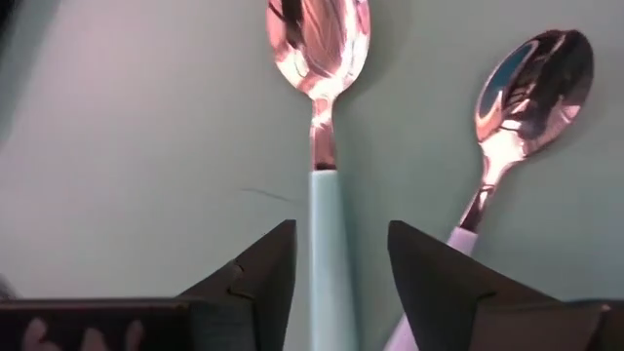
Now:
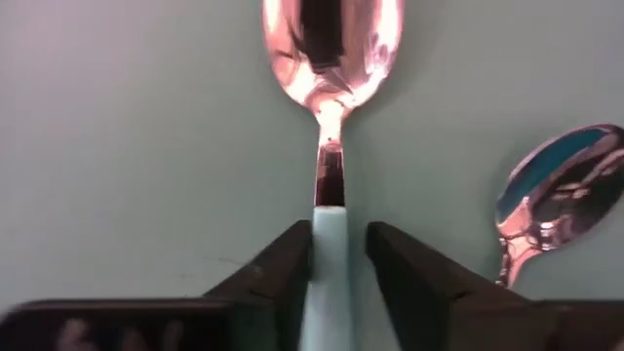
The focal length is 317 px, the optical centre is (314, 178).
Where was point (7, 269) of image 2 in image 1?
[138, 208]
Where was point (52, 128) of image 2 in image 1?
[172, 111]
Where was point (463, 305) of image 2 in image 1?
on the gripper
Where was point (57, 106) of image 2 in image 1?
[176, 97]
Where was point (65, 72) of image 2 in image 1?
[183, 76]
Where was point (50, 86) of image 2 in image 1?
[173, 85]
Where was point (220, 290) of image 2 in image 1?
on the gripper
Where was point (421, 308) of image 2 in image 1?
on the gripper
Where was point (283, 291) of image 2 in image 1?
on the gripper
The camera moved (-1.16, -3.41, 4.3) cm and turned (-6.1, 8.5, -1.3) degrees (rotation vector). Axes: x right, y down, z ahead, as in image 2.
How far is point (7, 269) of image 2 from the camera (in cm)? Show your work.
Same point in image 1: (138, 208)
Lens distortion: small
Corrected for the turn = (138, 208) rotated by (6.1, -8.5, 1.3) degrees = (71, 170)
Shift in y = 170 − 269 = -99 px
Pixels from centre = 170 − 178 = -8 px
Depth = (focal length × move down − pixels from centre × move ahead) ÷ shift = (317 × (-3.41) − (-8) × 4.3) ÷ (-99) = (-1080.97 − (-34.4)) ÷ (-99) = -1046.57 ÷ (-99) = 10.6 cm
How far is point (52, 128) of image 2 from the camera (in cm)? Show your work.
Same point in image 1: (172, 111)
Lens distortion: small
Corrected for the turn = (172, 111) rotated by (6.1, -8.5, 1.3) degrees = (108, 63)
Shift in y = 63 − 128 = -65 px
Pixels from centre = 63 − 178 = -115 px
Depth = (focal length × move down − pixels from centre × move ahead) ÷ shift = (317 × (-3.41) − (-115) × 4.3) ÷ (-65) = (-1080.97 − (-494.5)) ÷ (-65) = -586.47 ÷ (-65) = 9.0 cm
